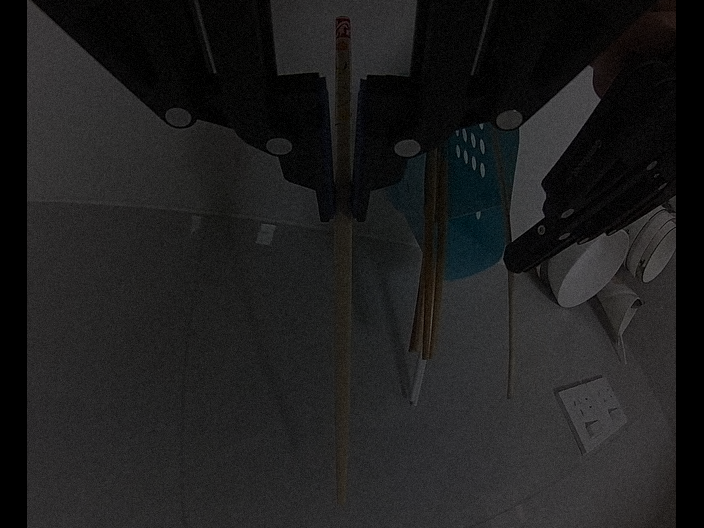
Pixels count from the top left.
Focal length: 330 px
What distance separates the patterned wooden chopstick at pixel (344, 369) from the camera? Roughly 133mm.
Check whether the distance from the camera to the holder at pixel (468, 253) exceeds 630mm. no
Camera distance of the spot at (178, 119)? Roughly 63mm.
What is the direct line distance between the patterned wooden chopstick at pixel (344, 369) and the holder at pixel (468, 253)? Roughly 224mm in a straight line.
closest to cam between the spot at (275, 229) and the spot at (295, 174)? The spot at (295, 174) is in front.
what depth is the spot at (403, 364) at About 271mm from the camera.
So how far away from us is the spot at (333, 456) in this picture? Roughly 187mm from the viewpoint.
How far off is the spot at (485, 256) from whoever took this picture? Estimated at 304mm.
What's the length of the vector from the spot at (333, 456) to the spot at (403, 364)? 109mm or so.
